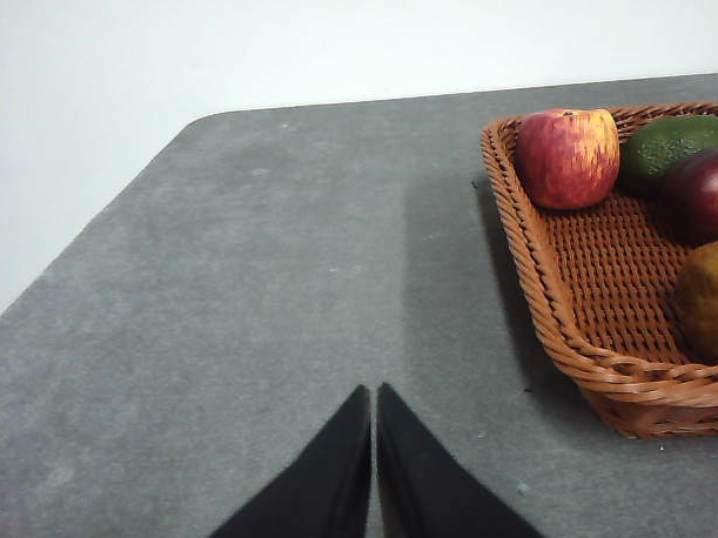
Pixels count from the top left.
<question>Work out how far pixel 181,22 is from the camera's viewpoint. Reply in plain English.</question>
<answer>Seen from the camera, pixel 181,22 lies at a depth of 26.1 in.</answer>
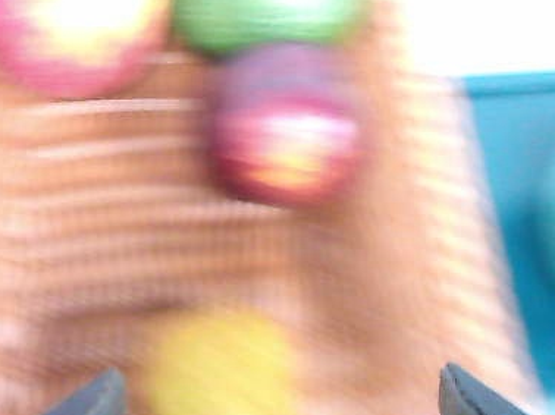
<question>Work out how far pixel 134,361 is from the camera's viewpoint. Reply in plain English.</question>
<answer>Seen from the camera, pixel 134,361 lies at a depth of 9.8 in.</answer>
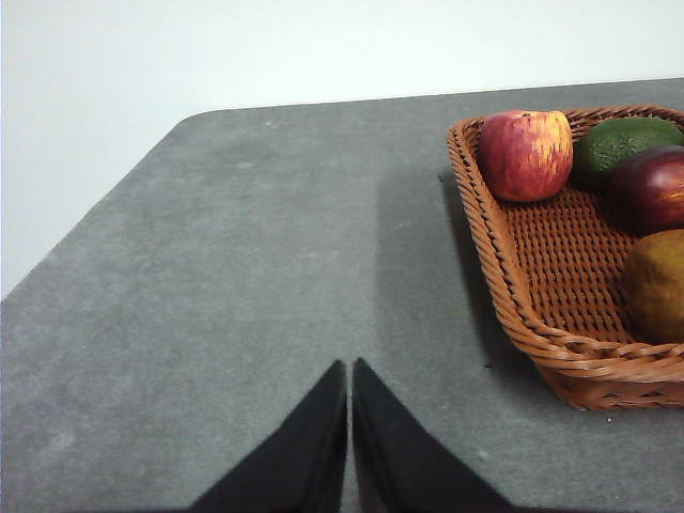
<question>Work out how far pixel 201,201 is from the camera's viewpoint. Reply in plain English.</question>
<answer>Seen from the camera, pixel 201,201 lies at a depth of 18.5 in.</answer>
